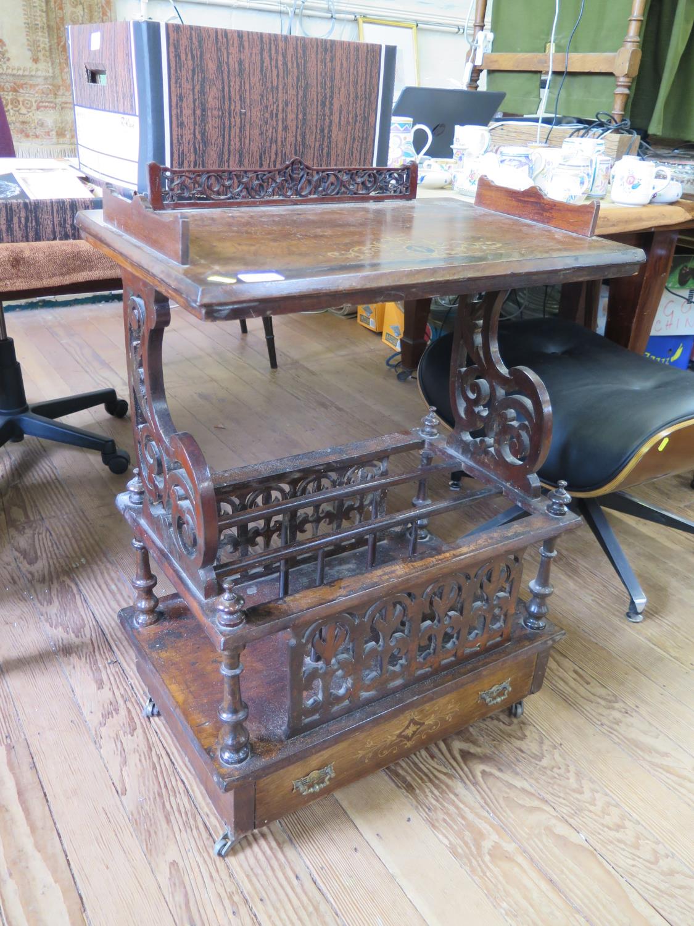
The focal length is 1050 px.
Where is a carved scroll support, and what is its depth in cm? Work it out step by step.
Location: (165, 448)
Edge pixels: (126, 273), (206, 596)
Span in the image = √((206 - 126)² + (596 - 273)²) = 333 px
Physical span ≈ 41.9 cm
Distance from the camera = focal length × physical span / span in the image = 1050 × 41.9 / 333 = 132.1 cm
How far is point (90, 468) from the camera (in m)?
2.193
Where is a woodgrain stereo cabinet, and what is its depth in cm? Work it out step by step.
Location: (223, 99)
Edge pixels: (73, 96), (390, 102)
Span in the image = √((390 - 73)² + (102 - 96)²) = 317 px
Physical span ≈ 47.2 cm
Distance from the camera = focal length × physical span / span in the image = 1050 × 47.2 / 317 = 156.3 cm
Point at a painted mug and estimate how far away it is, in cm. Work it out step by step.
Location: (638, 181)
Edge pixels: (612, 187), (669, 173)
Span in the image = √((669 - 612)² + (187 - 173)²) = 59 px
Physical span ≈ 11.1 cm
Distance from the camera = focal length × physical span / span in the image = 1050 × 11.1 / 59 = 197.5 cm
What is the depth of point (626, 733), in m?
1.552
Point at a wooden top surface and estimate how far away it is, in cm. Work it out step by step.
Location: (355, 254)
Edge pixels: (96, 244), (642, 254)
Span in the image = √((642 - 96)² + (254 - 244)²) = 546 px
Physical span ≈ 66.9 cm
Distance from the camera = focal length × physical span / span in the image = 1050 × 66.9 / 546 = 128.7 cm
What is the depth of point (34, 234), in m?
1.671
